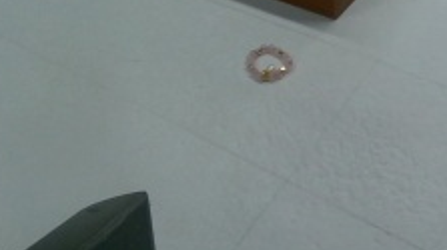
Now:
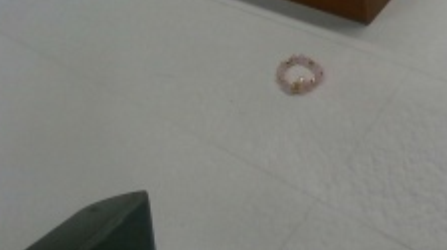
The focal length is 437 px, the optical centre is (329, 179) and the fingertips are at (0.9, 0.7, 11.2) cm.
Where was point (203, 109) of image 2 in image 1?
[172, 94]
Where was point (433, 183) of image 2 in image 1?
[398, 166]
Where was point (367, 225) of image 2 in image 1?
[335, 204]
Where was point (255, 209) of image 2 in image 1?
[224, 189]
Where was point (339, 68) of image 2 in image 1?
[308, 58]
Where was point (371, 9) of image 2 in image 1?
[339, 4]
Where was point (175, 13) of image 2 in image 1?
[142, 0]
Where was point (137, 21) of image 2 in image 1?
[102, 6]
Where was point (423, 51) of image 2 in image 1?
[388, 45]
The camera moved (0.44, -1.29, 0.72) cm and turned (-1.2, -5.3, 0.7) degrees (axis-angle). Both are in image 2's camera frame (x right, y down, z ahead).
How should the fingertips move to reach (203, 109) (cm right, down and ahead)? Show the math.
Same point in image 1: (172, 94)
Lens distortion: small
With the camera's turn undone = (172, 94) rotated by (1.2, 5.3, -0.7) degrees = (215, 89)
Shift in y = 89 - 109 = -20 px
Pixels from centre = 89 - 179 = -90 px
Depth = (focal length * move down - pixels from centre * move ahead) / shift = (437 * (-1.29) - (-90) * 0.72) / (-20) = (-563.73 - (-64.8)) / (-20) = -498.93 / (-20) = 24.9 cm
Right of the camera = (x - centre x) * depth / focal length = (203 - 329) * 24.9 / 437 = -7.2 cm
Down from the camera = (y - centre y) * depth / focal length = (109 - 179) * 24.9 / 437 = -4.0 cm
From the fingertips = (right, down, depth) - fingertips = (-7.2, -4.0, 24.9) - (0.9, 0.7, 11.2) = (-8.1, -4.7, 13.7) cm
Between the fingers? no
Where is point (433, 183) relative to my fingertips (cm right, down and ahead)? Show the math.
Same point in image 1: (398, 166)
Lens distortion: small
With the camera's turn undone = (398, 166) rotated by (1.2, 5.3, -0.7) degrees = (440, 155)
Shift in y = 155 - 183 = -28 px
Pixels from centre = 155 - 179 = -24 px
Depth = (focal length * move down - pixels from centre * move ahead) / shift = (437 * (-1.29) - (-24) * 0.72) / (-28) = (-563.73 - (-17.28)) / (-28) = -546.45 / (-28) = 19.5 cm
Right of the camera = (x - centre x) * depth / focal length = (433 - 329) * 19.5 / 437 = 4.6 cm
Down from the camera = (y - centre y) * depth / focal length = (183 - 179) * 19.5 / 437 = 0.2 cm
From the fingertips = (right, down, depth) - fingertips = (4.6, 0.2, 19.5) - (0.9, 0.7, 11.2) = (3.7, -0.5, 8.3) cm
Between the fingers? no
